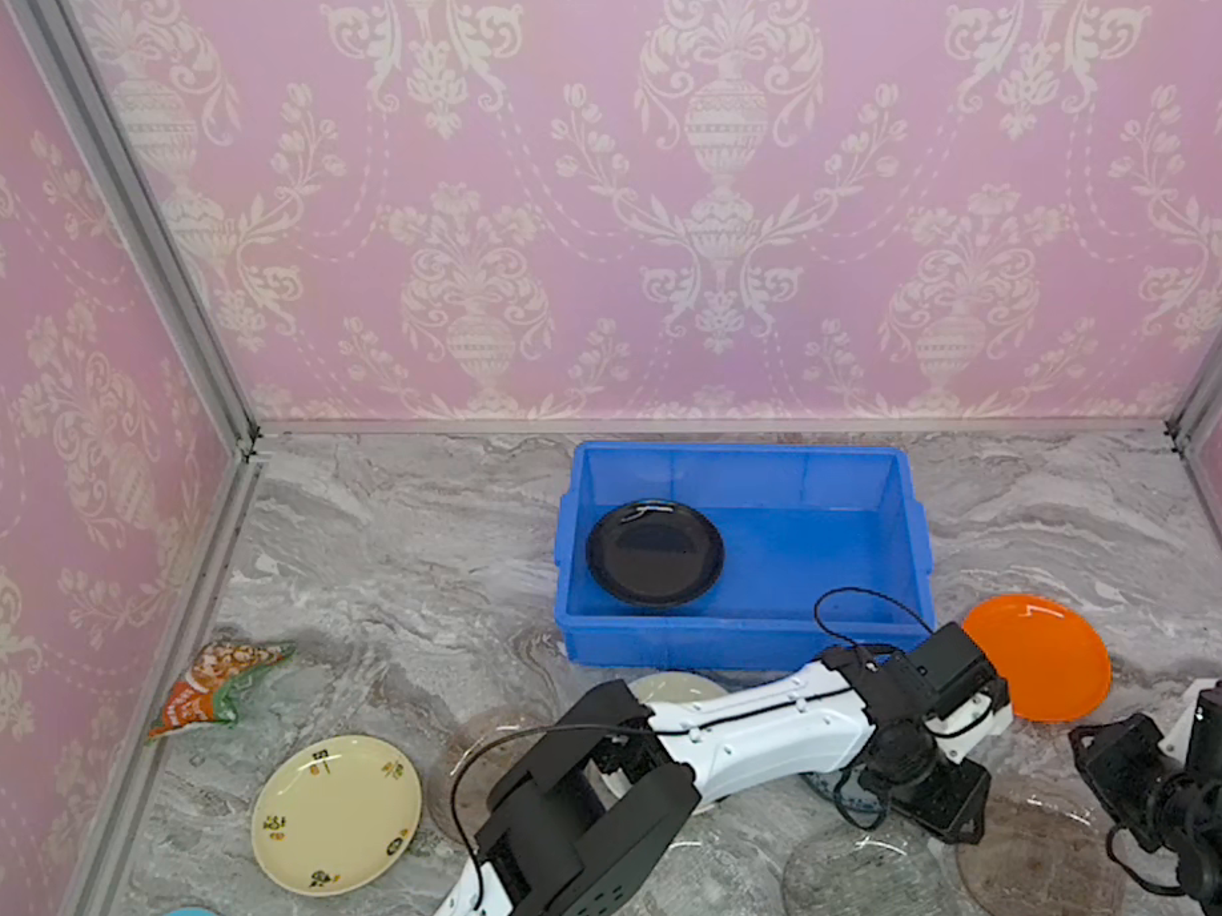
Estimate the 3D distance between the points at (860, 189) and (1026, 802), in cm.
62.5
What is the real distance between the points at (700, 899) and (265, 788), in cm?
41.8
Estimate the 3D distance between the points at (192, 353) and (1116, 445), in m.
1.110
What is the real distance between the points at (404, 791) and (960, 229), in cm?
80.5
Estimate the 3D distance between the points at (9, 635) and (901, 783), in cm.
76.3
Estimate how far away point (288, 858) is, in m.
0.883
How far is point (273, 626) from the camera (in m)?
1.062
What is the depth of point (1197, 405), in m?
1.219
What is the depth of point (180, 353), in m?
1.140
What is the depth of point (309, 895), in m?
0.874
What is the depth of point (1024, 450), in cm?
121.6
